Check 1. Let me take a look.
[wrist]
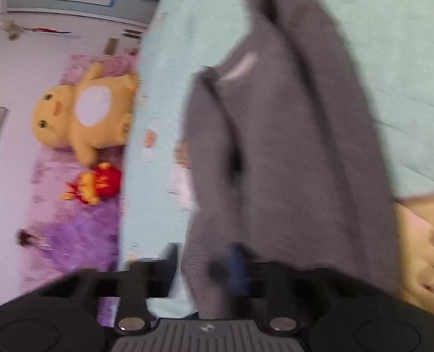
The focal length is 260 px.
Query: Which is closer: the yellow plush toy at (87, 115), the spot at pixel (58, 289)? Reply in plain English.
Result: The nearer to the camera, of the yellow plush toy at (87, 115) and the spot at pixel (58, 289), is the spot at pixel (58, 289).
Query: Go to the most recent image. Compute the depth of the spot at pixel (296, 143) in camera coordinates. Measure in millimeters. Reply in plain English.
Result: The range from the camera to the spot at pixel (296, 143) is 145 millimetres.
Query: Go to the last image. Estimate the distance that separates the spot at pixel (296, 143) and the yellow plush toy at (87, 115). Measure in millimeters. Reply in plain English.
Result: The spot at pixel (296, 143) and the yellow plush toy at (87, 115) sit about 1253 millimetres from each other.
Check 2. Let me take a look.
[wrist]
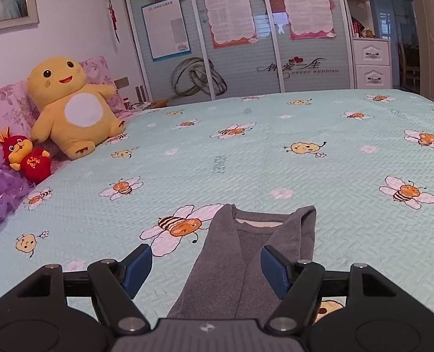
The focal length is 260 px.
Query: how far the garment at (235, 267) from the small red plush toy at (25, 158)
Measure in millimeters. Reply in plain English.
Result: The garment at (235, 267) and the small red plush toy at (25, 158) sit about 1098 millimetres from each other.
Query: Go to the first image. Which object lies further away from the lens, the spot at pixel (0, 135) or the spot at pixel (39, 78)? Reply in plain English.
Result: Depth comparison of the spot at pixel (0, 135) and the spot at pixel (39, 78): the farther is the spot at pixel (39, 78).
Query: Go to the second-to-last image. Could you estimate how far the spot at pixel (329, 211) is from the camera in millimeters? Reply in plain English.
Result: In camera coordinates, the spot at pixel (329, 211) has a depth of 113 millimetres.
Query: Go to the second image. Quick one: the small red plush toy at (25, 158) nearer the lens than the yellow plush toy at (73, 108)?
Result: Yes.
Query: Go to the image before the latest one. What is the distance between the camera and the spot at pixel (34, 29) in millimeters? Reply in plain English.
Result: Measured from the camera, the spot at pixel (34, 29) is 1584 millimetres away.
